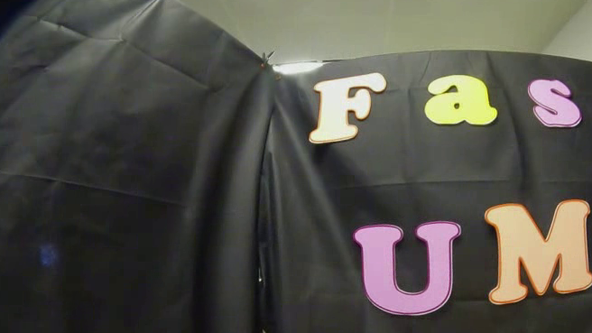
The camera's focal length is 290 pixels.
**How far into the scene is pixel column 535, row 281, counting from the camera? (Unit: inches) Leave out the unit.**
19.7

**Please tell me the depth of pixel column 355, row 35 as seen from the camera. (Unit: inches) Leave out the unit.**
71.7

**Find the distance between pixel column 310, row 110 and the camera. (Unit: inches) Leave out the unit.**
42.2

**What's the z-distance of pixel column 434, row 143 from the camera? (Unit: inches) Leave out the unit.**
31.5

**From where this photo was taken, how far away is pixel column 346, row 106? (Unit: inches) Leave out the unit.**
39.8

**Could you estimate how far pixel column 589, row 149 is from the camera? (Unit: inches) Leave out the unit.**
21.8

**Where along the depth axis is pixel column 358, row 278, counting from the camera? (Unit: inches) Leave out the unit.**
29.5

